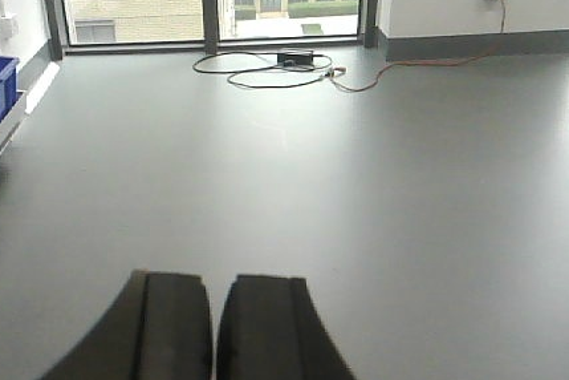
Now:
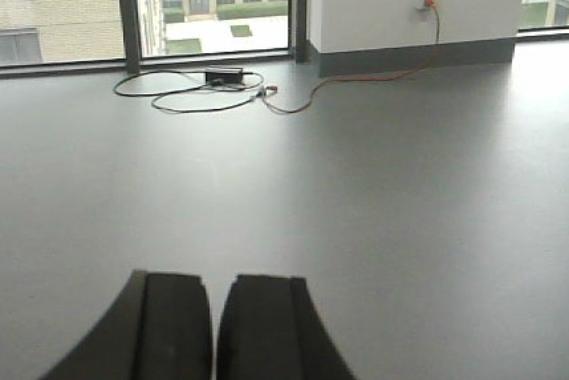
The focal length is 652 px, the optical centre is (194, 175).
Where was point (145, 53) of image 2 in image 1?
[222, 36]
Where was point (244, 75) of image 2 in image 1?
[314, 57]
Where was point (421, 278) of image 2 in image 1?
[459, 235]
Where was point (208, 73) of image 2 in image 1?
[281, 55]
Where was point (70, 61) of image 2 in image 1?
[155, 40]
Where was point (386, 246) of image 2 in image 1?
[430, 207]
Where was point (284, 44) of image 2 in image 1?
[353, 31]
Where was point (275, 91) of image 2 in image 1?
[343, 72]
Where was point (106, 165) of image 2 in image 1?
[182, 130]
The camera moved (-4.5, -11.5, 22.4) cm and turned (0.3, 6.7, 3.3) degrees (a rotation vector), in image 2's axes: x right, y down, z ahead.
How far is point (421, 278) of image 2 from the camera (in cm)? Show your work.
Match in image 1: (459, 235)
Lens distortion: small
Without the rotation = (459, 235) rotated by (-0.3, -6.7, -3.3) degrees = (377, 223)
Shift in y = 223 - 278 = -55 px
Pixels from centre = 223 - 175 = 48 px
Depth = (focal length * move down - pixels from centre * move ahead) / shift = (652 * (-11.5) - 48 * 22.4) / (-55) = (-7498 - 1075.2) / (-55) = -8573.2 / (-55) = 155.9 cm
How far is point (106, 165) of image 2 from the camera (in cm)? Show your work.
Match in image 1: (182, 130)
Lens distortion: small
Without the rotation = (182, 130) rotated by (-0.3, -6.7, -3.3) degrees = (103, 136)
Shift in y = 136 - 165 = -29 px
Pixels from centre = 136 - 175 = -39 px
Depth = (focal length * move down - pixels from centre * move ahead) / shift = (652 * (-11.5) - (-39) * 22.4) / (-29) = (-7498 - (-873.6)) / (-29) = -6624.4 / (-29) = 228.4 cm
